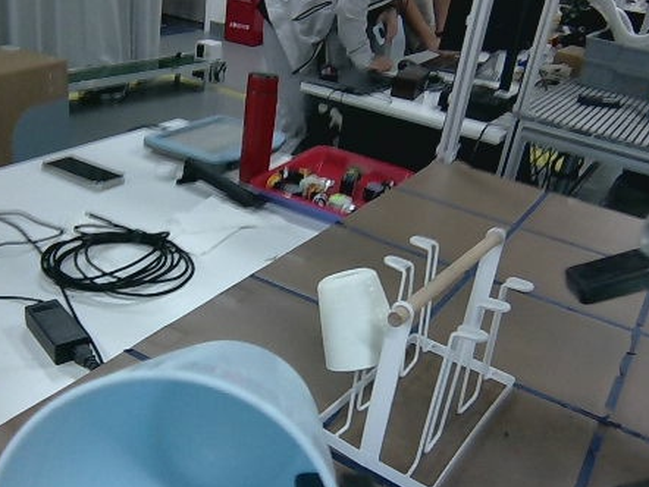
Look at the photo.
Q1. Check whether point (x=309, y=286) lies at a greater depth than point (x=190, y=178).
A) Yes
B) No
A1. B) No

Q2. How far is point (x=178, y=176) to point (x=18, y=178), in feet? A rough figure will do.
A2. 1ft

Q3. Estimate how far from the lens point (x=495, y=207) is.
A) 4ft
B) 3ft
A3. A) 4ft

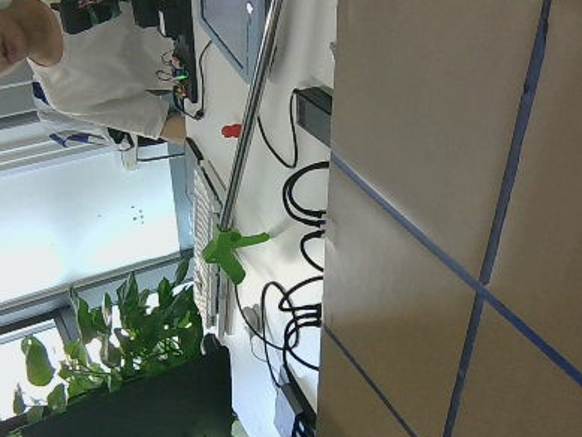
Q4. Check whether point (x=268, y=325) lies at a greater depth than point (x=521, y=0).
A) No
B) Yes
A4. B) Yes

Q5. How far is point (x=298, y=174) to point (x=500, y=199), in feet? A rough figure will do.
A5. 1ft

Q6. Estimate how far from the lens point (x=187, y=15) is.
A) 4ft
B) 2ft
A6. A) 4ft

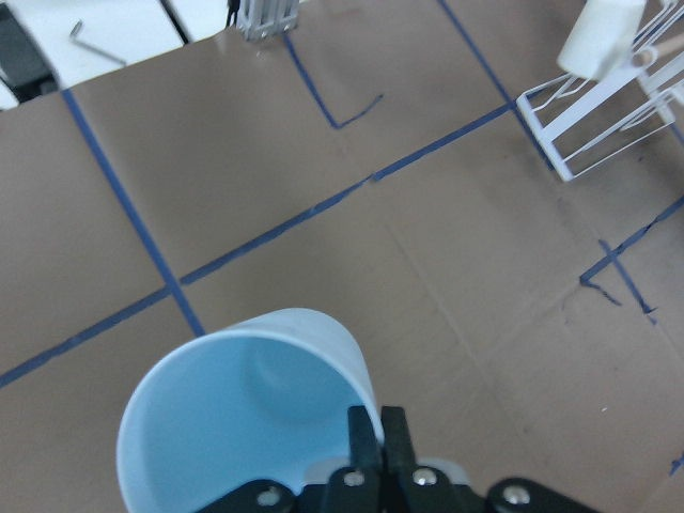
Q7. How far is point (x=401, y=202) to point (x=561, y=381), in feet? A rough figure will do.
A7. 1ft

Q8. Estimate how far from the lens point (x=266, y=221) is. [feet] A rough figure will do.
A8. 2ft

